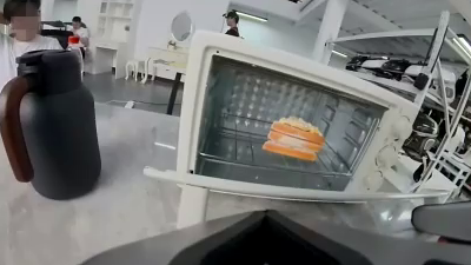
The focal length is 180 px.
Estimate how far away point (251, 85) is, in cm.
47.5
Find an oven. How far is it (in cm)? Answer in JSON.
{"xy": [390, 143], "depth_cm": 30.0}
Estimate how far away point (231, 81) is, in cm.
46.4
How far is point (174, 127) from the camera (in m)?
0.507
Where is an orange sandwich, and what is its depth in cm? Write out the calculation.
Pixel: (293, 138)
Endpoints: (268, 131), (322, 144)
Apparent span = √((322 - 268)² + (144 - 131)²) = 56 px
Actual span ≈ 11.1 cm
Distance = focal length · actual span / apparent span = 180 · 11.1 / 56 = 35.7 cm
